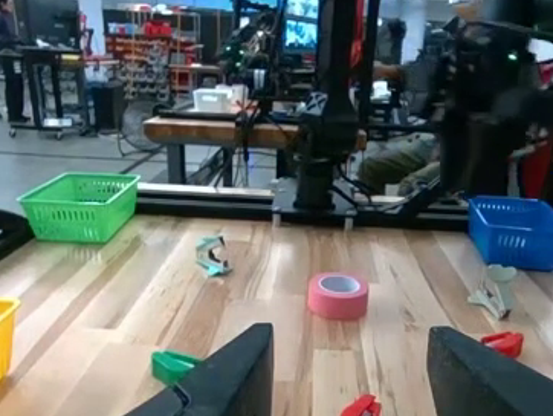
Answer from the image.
Q1. How far is the pink tape beyond where the jaws currently end, along the gripper axis?
A1. Approximately 37.8 centimetres.

